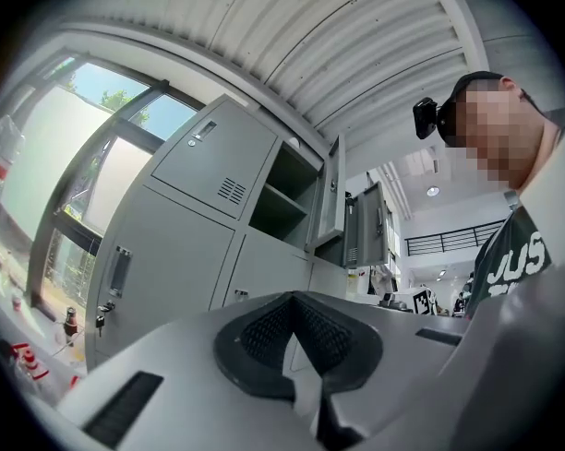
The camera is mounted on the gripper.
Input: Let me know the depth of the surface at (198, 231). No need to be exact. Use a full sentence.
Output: The range from the camera to the surface at (198, 231) is 32 cm.
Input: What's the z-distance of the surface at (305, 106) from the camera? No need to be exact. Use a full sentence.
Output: The depth of the surface at (305, 106) is 121 cm.
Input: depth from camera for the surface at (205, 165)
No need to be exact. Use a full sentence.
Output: The camera depth at the surface at (205, 165) is 35 cm.
